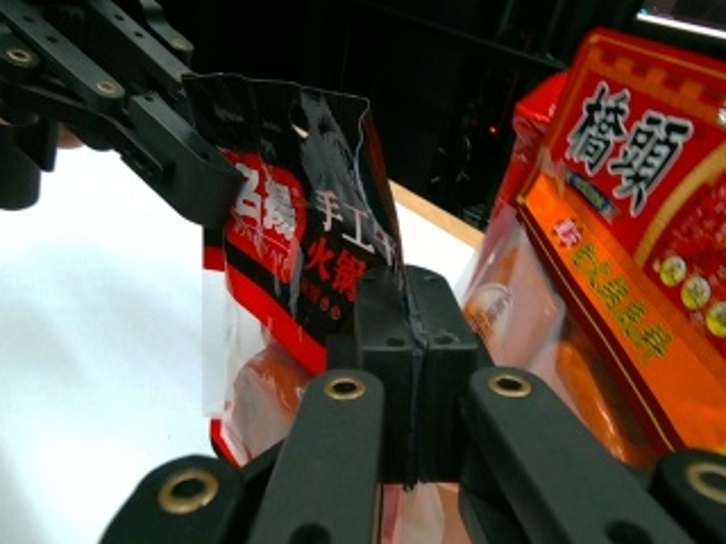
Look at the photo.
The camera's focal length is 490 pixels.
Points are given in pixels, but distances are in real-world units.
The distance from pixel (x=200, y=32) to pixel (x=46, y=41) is 143.1 centimetres.
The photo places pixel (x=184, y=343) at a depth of 33.5 centimetres.
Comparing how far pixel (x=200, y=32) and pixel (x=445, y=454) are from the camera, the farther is pixel (x=200, y=32).
